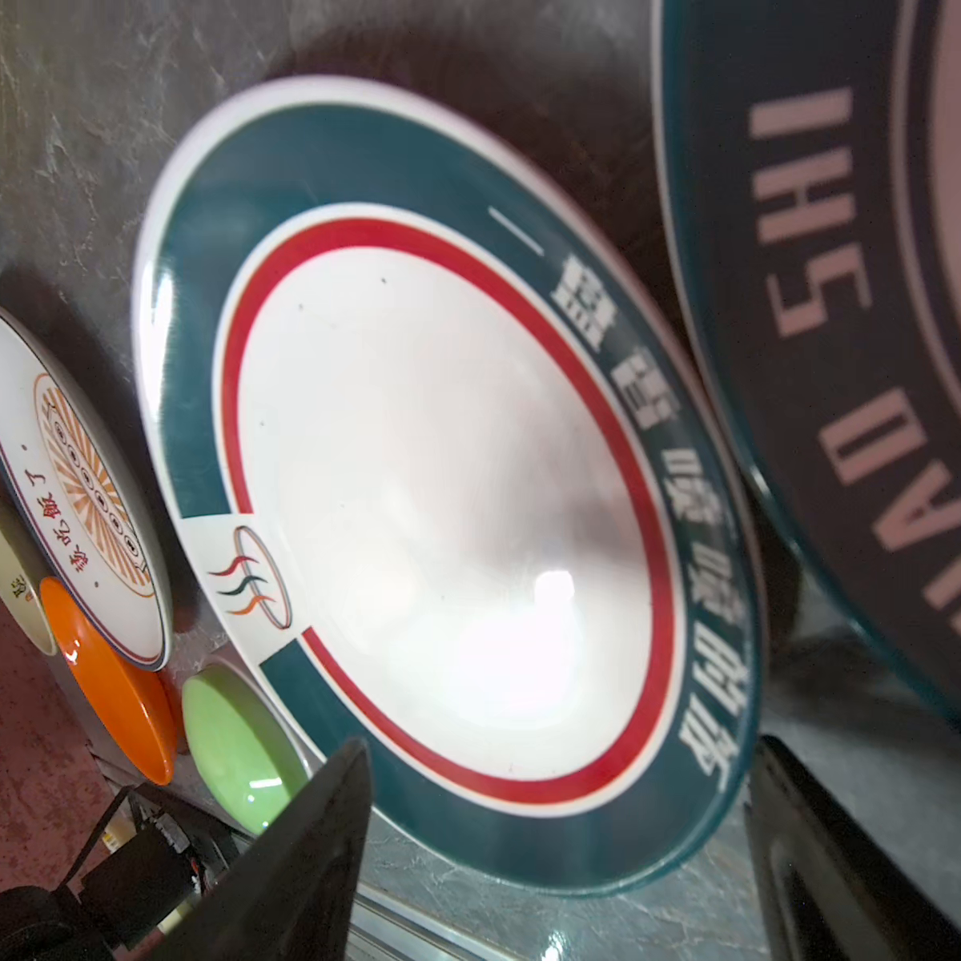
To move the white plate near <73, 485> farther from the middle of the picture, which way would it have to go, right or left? left
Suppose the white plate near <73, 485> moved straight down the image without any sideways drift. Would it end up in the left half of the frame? yes
